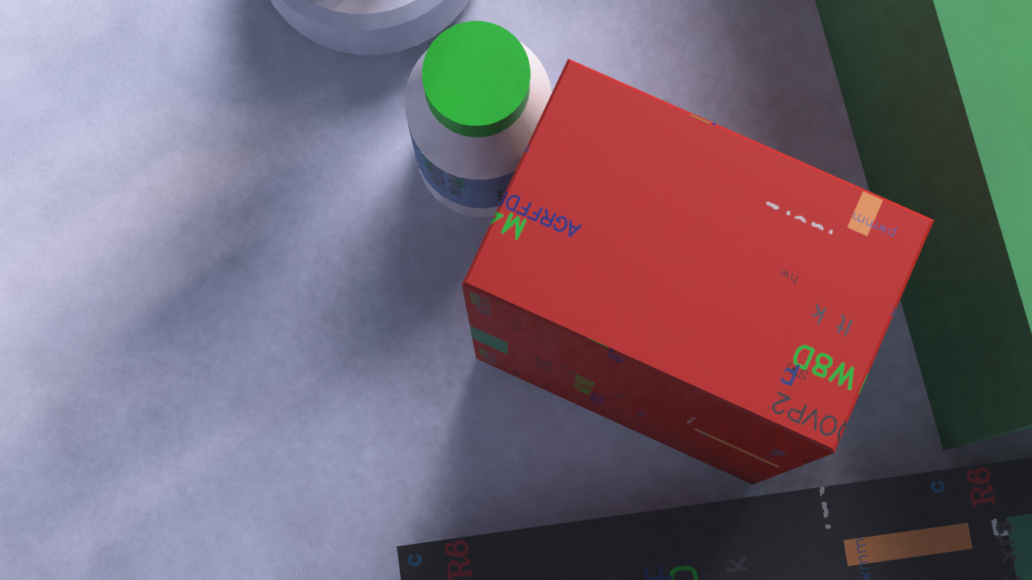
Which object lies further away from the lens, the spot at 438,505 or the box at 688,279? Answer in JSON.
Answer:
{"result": "spot at 438,505"}
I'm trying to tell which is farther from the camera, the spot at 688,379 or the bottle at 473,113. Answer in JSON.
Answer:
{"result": "bottle at 473,113"}
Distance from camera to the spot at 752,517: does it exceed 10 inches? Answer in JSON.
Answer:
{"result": true}
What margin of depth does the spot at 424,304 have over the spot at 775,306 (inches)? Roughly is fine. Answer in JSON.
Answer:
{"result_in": 6}
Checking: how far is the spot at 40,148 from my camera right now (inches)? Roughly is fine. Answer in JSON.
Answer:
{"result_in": 23}
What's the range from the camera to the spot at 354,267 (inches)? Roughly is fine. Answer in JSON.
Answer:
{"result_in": 23}
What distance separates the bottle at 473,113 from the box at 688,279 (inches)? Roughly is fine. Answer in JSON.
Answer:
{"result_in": 4}
